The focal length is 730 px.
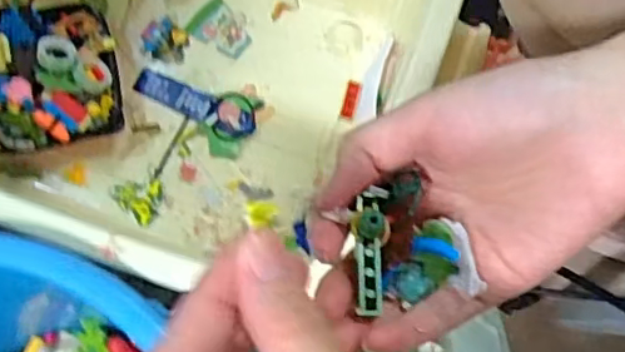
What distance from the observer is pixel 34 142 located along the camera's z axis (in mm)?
704

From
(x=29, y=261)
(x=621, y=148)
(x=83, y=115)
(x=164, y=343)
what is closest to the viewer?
(x=164, y=343)

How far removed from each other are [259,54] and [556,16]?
1.504 feet

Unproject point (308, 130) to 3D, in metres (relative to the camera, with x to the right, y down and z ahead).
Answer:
(-0.004, -0.046, 0.745)

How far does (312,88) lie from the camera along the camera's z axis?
0.761 m

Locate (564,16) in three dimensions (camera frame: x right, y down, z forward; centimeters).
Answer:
(11.7, -7.4, 34.4)

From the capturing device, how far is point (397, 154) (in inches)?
10.83

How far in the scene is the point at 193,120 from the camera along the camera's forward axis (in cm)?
75.5

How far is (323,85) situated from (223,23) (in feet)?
0.422

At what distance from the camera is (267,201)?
0.725 m

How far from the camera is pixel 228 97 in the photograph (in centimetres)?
75.9

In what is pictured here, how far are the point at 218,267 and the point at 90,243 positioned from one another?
10.08 inches

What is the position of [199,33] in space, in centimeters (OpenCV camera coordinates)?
(-12.1, -15.3, 78.3)

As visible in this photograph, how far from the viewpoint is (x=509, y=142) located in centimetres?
25.6

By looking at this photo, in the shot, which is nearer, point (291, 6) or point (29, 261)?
point (29, 261)

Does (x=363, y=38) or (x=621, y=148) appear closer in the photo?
(x=621, y=148)

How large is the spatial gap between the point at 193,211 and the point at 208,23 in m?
0.205

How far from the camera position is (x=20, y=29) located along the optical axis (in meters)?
0.704

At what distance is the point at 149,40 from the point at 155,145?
112 mm

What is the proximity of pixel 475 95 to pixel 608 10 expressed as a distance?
0.110 meters

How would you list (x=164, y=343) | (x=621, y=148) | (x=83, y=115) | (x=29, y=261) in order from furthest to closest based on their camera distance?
(x=83, y=115), (x=29, y=261), (x=621, y=148), (x=164, y=343)

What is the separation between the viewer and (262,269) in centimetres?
19.6

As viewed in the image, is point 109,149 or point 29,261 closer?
point 29,261
